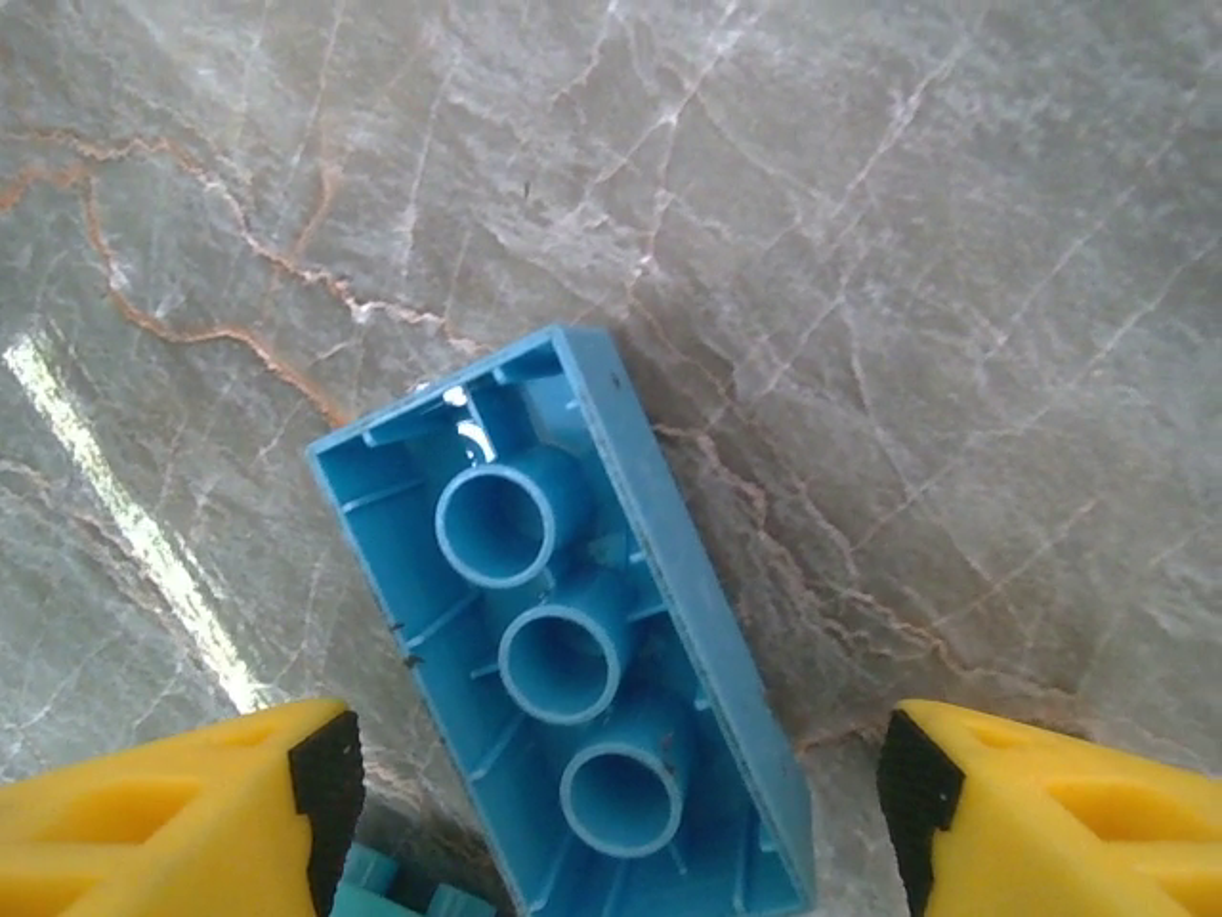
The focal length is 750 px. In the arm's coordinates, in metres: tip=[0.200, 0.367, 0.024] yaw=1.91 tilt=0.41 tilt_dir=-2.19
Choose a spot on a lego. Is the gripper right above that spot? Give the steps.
Lego: at (520, 530)
Going straight down, the gripper lands at: (622, 733)
Offset right in the picture ≈ -0.013 m
Offset up in the picture ≈ 0.025 m
Picture right, in the arm's axes = (cos(yaw), sin(yaw)) = (cos(1.91), sin(1.91)) = (-0.333, 0.943)
Picture up, in the arm's axes = (-sin(yaw), cos(yaw)) = (-0.943, -0.333)
Move = offset right × picture right + offset up × picture up = -0.013 × (-0.333, 0.943) + 0.025 × (-0.943, -0.333) = (-0.019, -0.021) m
Goal = tip + move = (0.200, 0.367) + (-0.019, -0.021) = (0.181, 0.346) m
Distance to move = √((-0.019)² + (-0.021)²) = 0.028 m
Lined up (within 0.02 m)? 0.028 ≥ 0.02, so no
